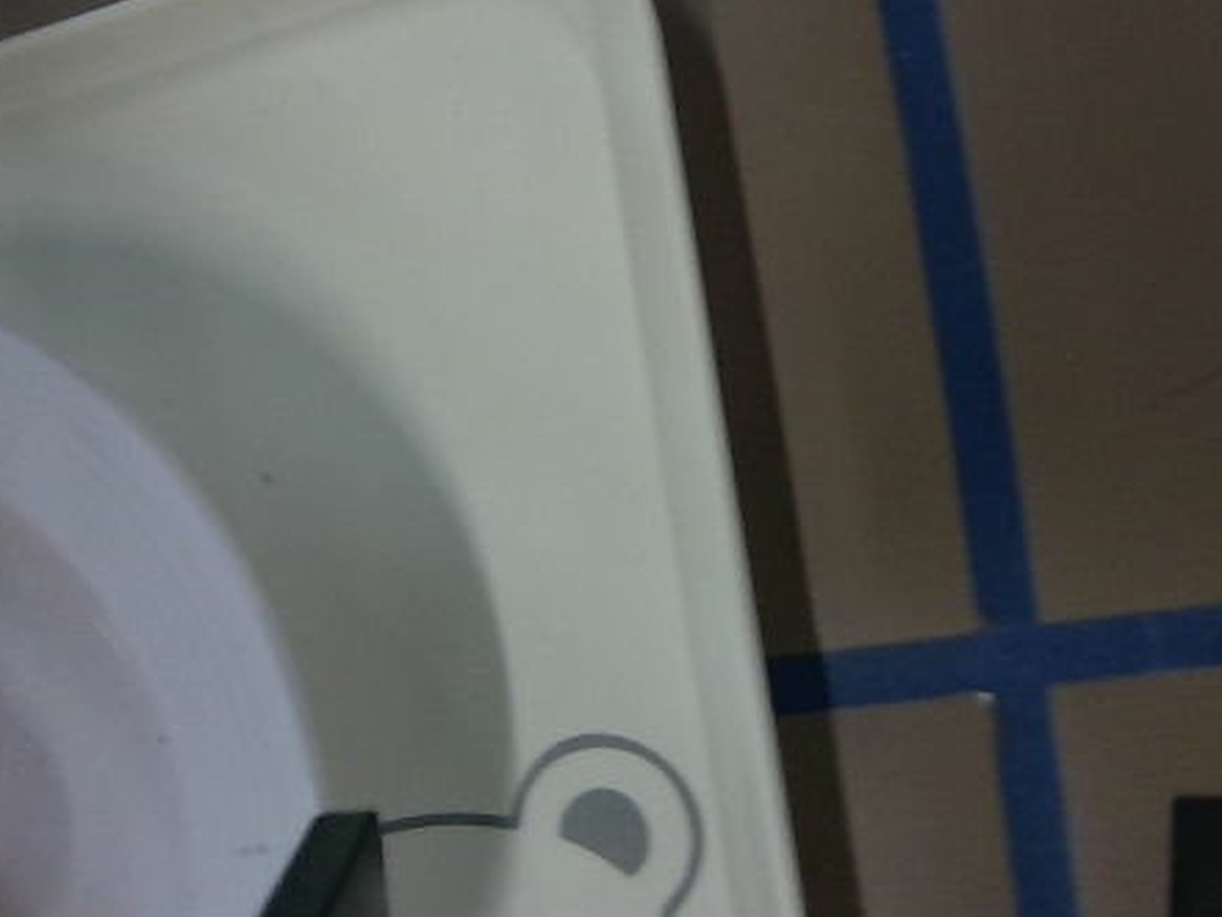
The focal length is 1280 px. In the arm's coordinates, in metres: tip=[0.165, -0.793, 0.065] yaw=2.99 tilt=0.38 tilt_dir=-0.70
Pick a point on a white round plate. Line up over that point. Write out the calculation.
White round plate: pixel (31, 655)
Where the gripper would land: (862, 750)
Error right in the image ≈ -0.168 m
Error up in the image ≈ 0.013 m
Image right, in the arm's axes = (cos(yaw), sin(yaw)) = (cos(2.99), sin(2.99)) = (-0.989, 0.151)
Image up, in the arm's axes = (-sin(yaw), cos(yaw)) = (-0.151, -0.989)
Move = error right * image right + error up * image up = -0.168 * (-0.989, 0.151) + 0.013 * (-0.151, -0.989) = (0.164, -0.038) m
New position = tip + move = (0.165, -0.793) + (0.164, -0.038) = (0.329, -0.831) m
Distance to move = sqrt(0.164^2 + (-0.038)^2) = 0.168 m
Lined up before moving (within 0.02 m)? 0.168 >= 0.02, so no
